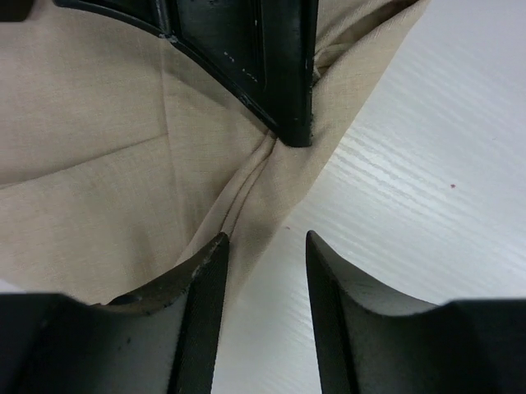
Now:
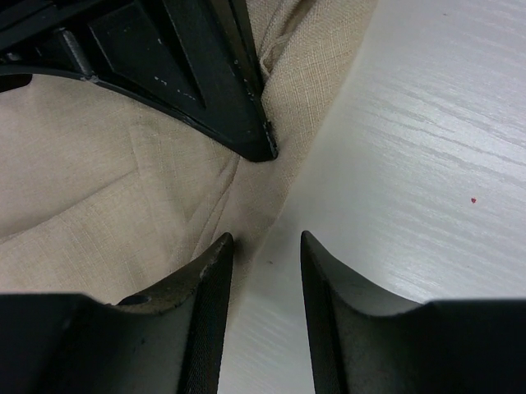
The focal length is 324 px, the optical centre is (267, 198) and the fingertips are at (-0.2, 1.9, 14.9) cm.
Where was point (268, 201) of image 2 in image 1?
[301, 181]
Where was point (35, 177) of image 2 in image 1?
[27, 128]
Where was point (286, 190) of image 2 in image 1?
[317, 174]
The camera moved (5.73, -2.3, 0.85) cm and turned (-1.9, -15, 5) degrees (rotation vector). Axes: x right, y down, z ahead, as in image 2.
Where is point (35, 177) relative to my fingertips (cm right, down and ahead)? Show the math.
In image 1: (27, 128)
Lens distortion: small
With the camera's turn undone = (27, 128) rotated by (1.9, 15, -5) degrees = (133, 142)
Disparity in x = 133 - 35 = 98 px
Pixels from centre = 133 - 267 = -134 px
Depth = (focal length * move right - pixels from centre * move ahead) / disparity = (324 * 5.73 - (-134) * 0.85) / 98 = (1856.52 - (-113.9)) / 98 = 1970.42 / 98 = 20.1 cm
Right of the camera: about -14.6 cm
Down from the camera: about -1.3 cm
Offset = (right, down, depth) - fingertips = (-14.6, -1.3, 20.1) - (-0.2, 1.9, 14.9) = (-14.4, -3.2, 5.2) cm
Between the fingers? no
